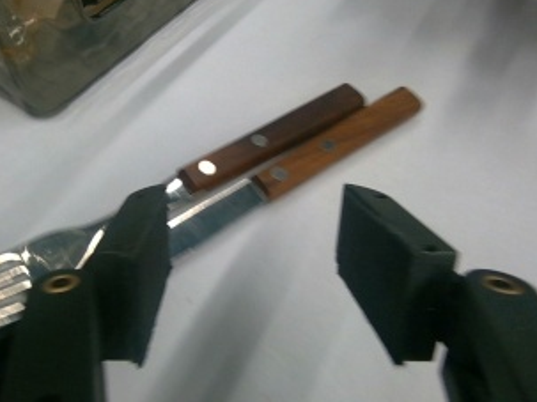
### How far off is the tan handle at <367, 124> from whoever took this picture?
around 174 mm

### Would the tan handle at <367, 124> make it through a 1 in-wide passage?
yes

